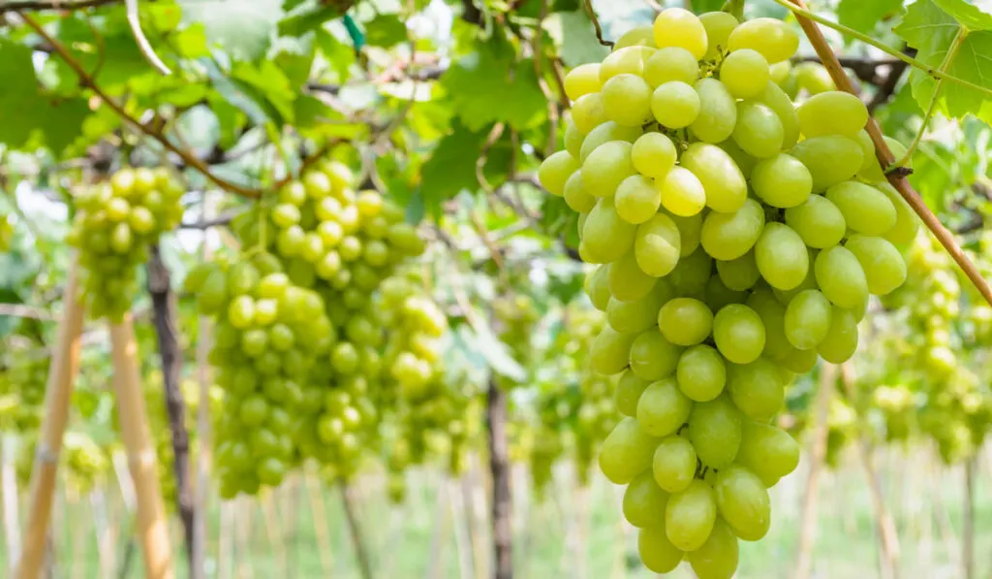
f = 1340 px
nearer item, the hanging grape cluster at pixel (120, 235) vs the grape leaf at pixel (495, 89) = grape leaf
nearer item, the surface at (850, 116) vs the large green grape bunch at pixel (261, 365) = surface at (850, 116)
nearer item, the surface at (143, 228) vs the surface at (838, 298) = surface at (838, 298)
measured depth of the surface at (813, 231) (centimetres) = 73.7
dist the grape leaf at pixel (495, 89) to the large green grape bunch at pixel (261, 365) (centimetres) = 32.6
